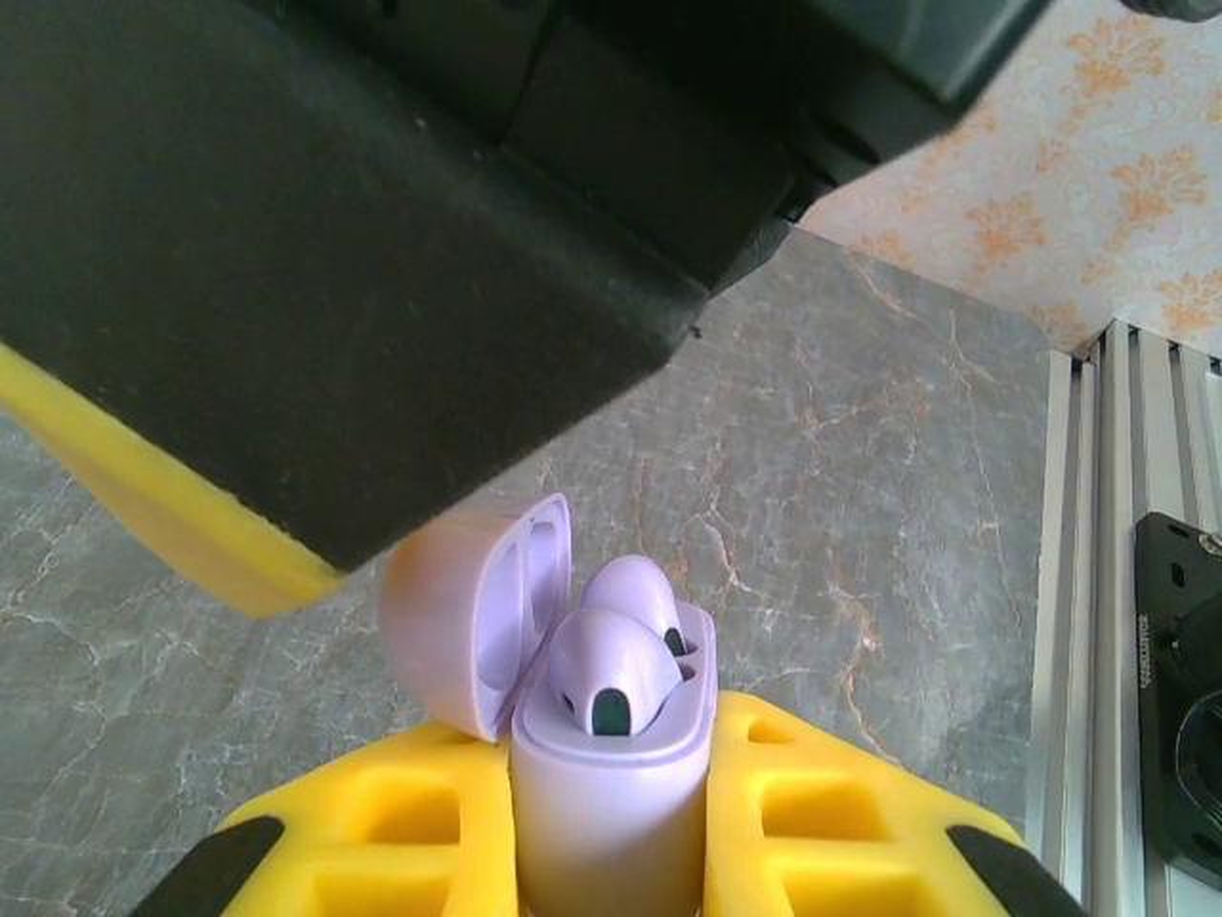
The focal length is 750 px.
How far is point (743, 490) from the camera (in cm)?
38.5
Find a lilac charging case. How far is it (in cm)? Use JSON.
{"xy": [608, 807], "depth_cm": 6.7}
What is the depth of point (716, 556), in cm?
35.4
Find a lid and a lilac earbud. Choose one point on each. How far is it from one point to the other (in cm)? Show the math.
Lid: pixel (472, 600), depth ≈ 6.9 cm
Lilac earbud: pixel (613, 669), depth ≈ 7.1 cm
Offset in the image plane ≈ 1.5 cm
Depth offset = 7.1 - 6.9 = 0.2 cm
Total distance = √(offset in the image plane² + depth offset²) = √(1.5² + 0.2²) = 1.5 cm
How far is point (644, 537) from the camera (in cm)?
35.4
